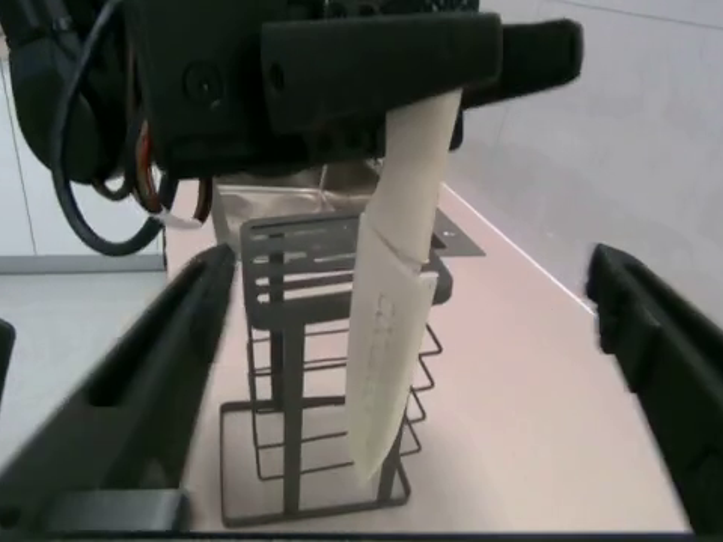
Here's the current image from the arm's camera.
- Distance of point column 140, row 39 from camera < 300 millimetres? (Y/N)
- Y.
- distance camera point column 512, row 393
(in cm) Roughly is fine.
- 49 centimetres.
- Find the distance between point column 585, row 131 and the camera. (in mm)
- 762 millimetres.
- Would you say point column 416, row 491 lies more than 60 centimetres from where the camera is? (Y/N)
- N.
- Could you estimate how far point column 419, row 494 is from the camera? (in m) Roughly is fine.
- 0.39 metres.
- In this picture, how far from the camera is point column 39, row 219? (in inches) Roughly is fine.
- 64 inches.
